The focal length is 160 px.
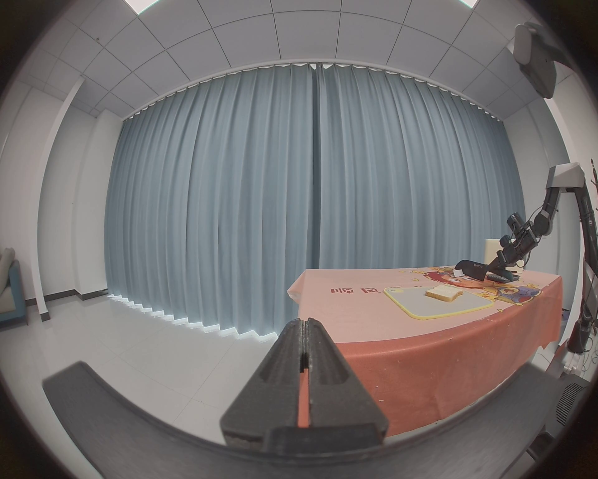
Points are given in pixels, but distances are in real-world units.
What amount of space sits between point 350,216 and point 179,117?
2187 millimetres

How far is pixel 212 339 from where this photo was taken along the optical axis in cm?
120.4

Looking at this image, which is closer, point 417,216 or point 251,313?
point 417,216

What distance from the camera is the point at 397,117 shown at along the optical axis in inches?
47.38

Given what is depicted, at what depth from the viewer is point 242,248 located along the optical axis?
1.32 m

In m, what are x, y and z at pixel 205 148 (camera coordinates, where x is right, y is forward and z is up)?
(-0.901, 1.301, 0.867)

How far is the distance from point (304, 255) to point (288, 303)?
0.43 m

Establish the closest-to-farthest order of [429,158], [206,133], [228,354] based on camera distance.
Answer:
[228,354]
[429,158]
[206,133]

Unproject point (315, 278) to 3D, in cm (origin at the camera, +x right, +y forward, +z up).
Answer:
(6.3, 59.3, -14.7)

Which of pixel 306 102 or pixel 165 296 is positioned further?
pixel 165 296

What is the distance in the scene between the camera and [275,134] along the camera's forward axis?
50.21 inches

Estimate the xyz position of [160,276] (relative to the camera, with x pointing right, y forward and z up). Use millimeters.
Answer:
(-1456, 1361, -398)

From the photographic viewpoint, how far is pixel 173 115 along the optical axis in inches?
51.73

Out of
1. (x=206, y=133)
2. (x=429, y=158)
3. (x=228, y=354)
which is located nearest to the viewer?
(x=228, y=354)

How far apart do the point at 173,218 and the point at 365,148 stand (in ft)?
6.22

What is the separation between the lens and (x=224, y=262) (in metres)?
1.34

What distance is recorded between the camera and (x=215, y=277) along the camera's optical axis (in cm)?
133.7

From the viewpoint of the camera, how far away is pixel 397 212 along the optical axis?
47.75 inches

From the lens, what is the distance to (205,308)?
1357mm

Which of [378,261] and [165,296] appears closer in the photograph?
[378,261]

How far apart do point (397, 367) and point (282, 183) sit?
4.213ft

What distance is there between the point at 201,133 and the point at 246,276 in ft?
4.95

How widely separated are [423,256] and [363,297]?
124.8 centimetres
